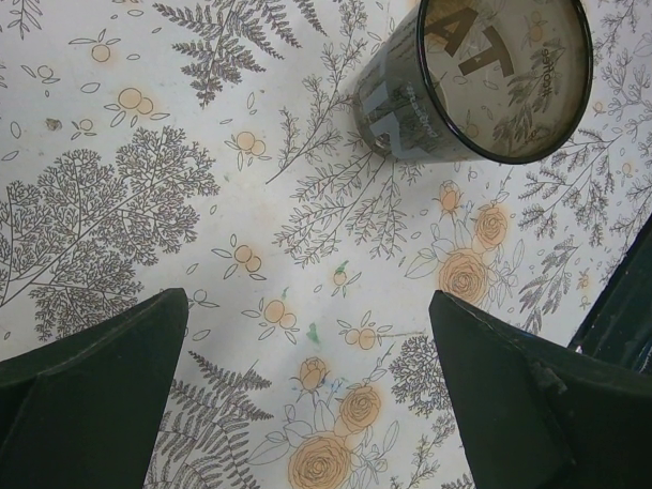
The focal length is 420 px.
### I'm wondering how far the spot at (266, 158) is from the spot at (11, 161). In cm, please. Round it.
The distance from the spot at (11, 161) to the spot at (266, 158) is 12 centimetres.

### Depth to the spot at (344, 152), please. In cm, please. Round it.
The spot at (344, 152) is at a depth of 25 centimetres.

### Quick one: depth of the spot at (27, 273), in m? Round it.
The spot at (27, 273) appears at a camera distance of 0.19 metres.

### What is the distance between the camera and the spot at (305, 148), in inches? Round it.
The spot at (305, 148) appears at a camera distance of 9 inches.

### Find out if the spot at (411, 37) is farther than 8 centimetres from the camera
yes

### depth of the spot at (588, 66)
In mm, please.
The spot at (588, 66) appears at a camera distance of 184 millimetres.

